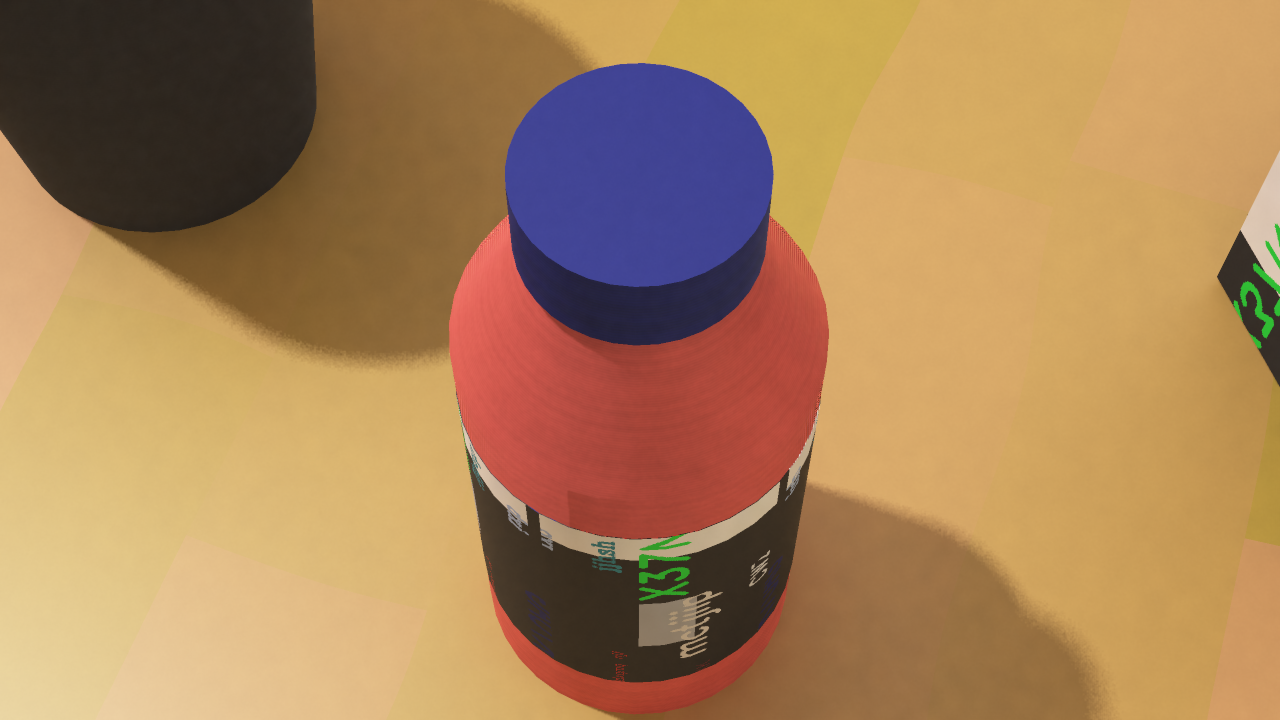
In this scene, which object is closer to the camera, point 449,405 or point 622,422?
point 622,422

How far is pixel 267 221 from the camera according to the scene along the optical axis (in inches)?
13.95

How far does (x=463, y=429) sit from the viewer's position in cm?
26.0

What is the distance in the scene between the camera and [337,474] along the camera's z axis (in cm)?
33.0

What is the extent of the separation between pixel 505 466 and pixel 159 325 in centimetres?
11.9

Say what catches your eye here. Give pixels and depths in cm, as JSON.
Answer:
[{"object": "bottle", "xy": [638, 390], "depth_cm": 23.0}]

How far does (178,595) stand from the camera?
32.0 cm

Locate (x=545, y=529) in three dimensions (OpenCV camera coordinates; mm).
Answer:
(-12, 22, 255)

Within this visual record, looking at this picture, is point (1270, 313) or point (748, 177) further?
point (1270, 313)

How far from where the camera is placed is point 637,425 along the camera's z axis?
0.233 meters

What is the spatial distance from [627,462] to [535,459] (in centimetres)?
1.2

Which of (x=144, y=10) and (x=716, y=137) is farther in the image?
(x=144, y=10)

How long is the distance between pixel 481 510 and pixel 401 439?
0.198ft

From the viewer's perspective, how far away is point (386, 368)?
340mm

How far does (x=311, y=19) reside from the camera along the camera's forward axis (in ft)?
1.122

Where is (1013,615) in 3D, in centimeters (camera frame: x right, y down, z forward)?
(6.0, 4.1, 31.8)

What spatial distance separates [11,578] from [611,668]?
0.102m

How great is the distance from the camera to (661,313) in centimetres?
21.9
